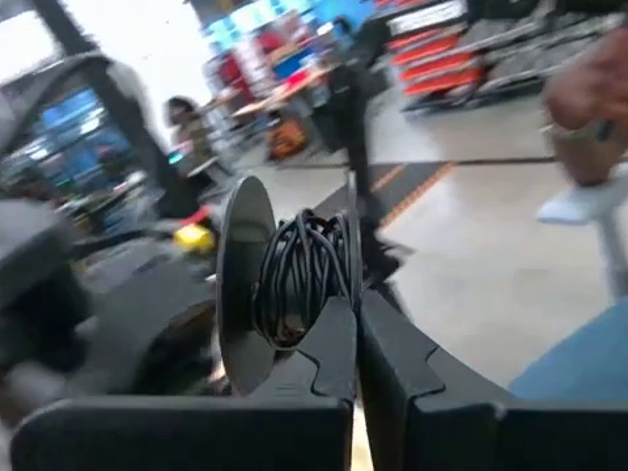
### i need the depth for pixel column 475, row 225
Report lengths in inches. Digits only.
86.9

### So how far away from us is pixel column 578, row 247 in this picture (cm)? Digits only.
170.1

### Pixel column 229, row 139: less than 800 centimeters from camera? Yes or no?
Yes.

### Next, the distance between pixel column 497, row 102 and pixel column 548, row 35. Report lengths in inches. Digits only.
23.3

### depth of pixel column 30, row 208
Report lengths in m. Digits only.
0.214

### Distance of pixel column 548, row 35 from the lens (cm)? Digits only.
302.1

